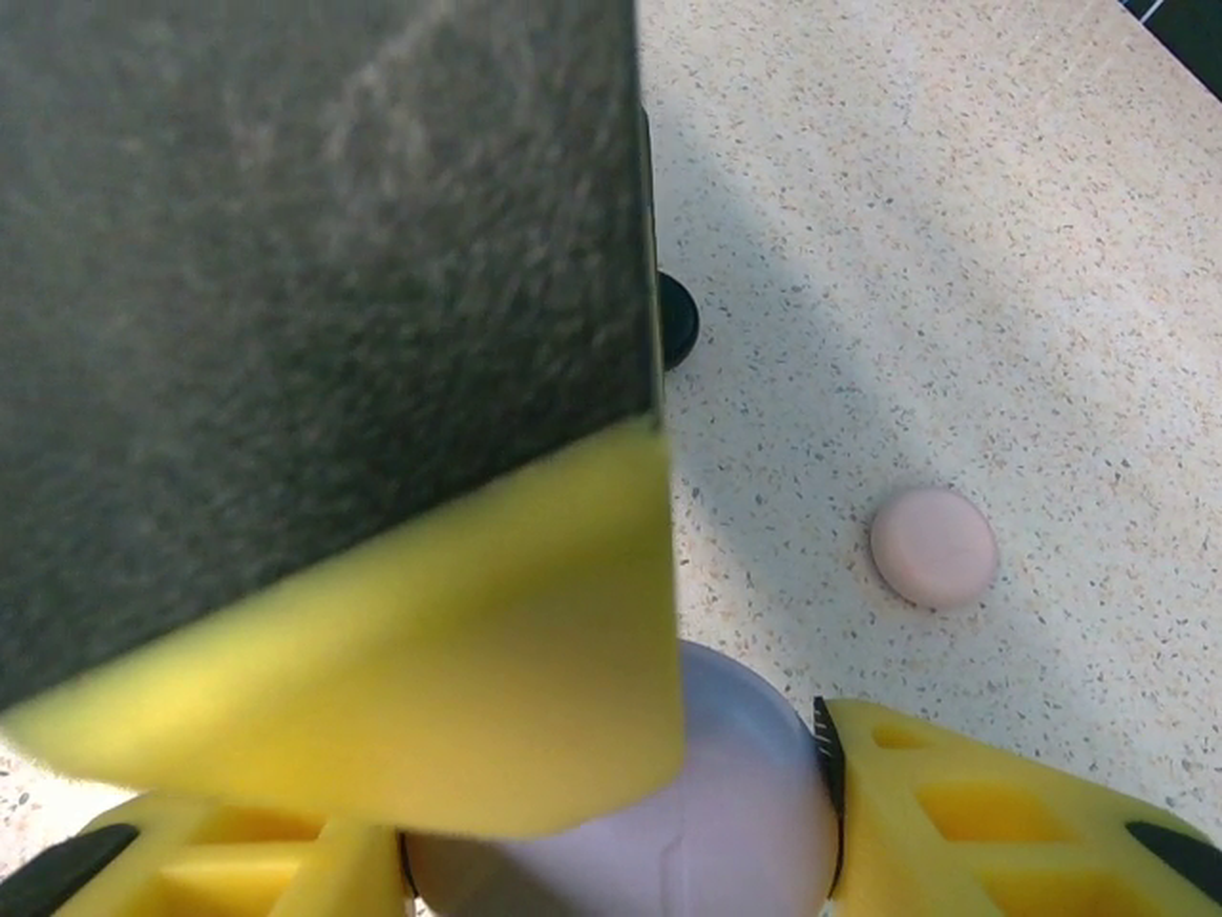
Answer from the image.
[INFO] the pink case real width: 1.9 inches
[INFO] range to the pink case: 11.4 inches
